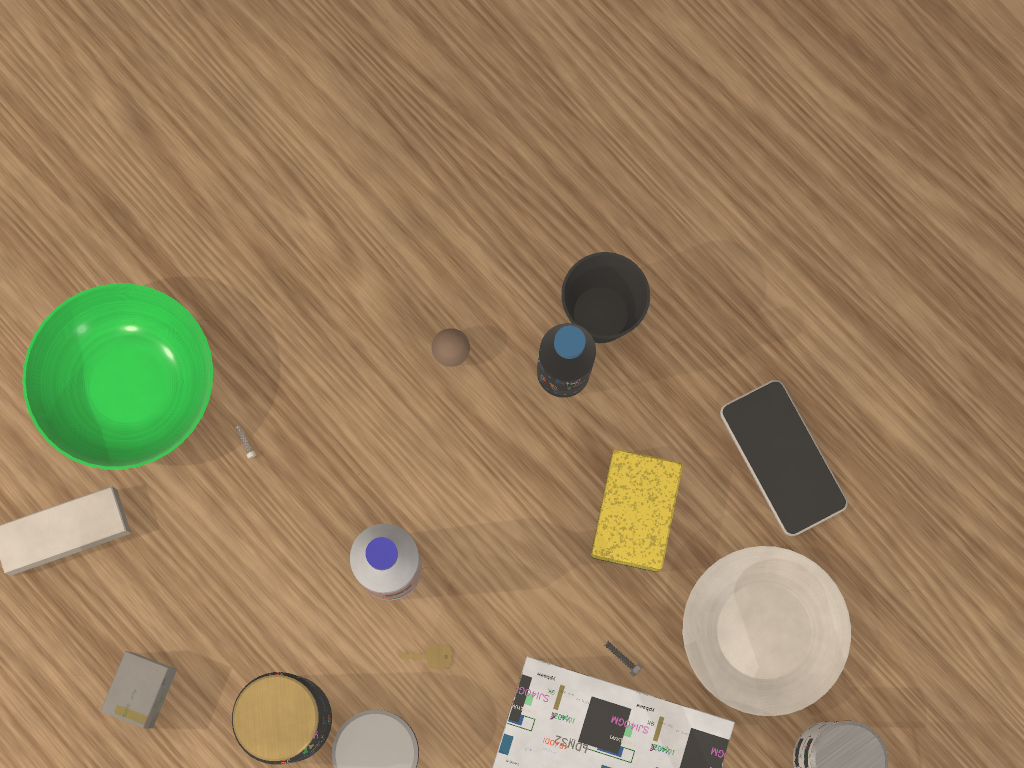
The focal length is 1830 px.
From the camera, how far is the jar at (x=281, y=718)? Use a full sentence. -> The jar at (x=281, y=718) is at a depth of 171cm.
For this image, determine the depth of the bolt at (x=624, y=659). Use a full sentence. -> The camera sees the bolt at (x=624, y=659) at a depth of 184cm.
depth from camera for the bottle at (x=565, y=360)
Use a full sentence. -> The bottle at (x=565, y=360) sits 178cm from the camera.
